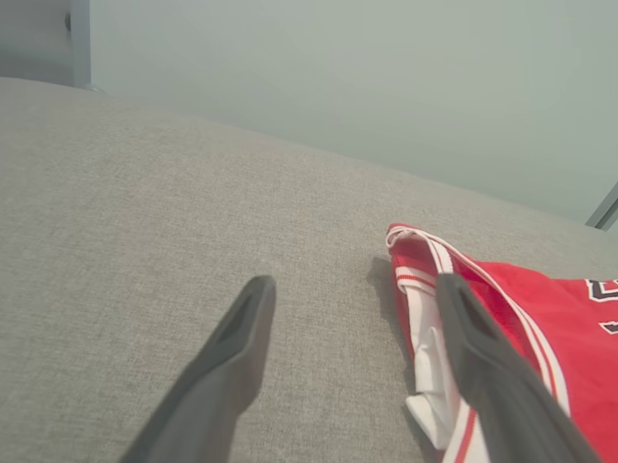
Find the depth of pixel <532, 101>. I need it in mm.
approximately 622 millimeters
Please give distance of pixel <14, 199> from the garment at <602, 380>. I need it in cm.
approximately 32.9 centimeters
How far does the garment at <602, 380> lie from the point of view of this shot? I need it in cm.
approximately 18.7 centimeters
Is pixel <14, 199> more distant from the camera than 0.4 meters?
no
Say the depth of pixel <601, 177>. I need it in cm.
approximately 69.4 centimeters
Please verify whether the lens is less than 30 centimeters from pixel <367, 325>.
yes
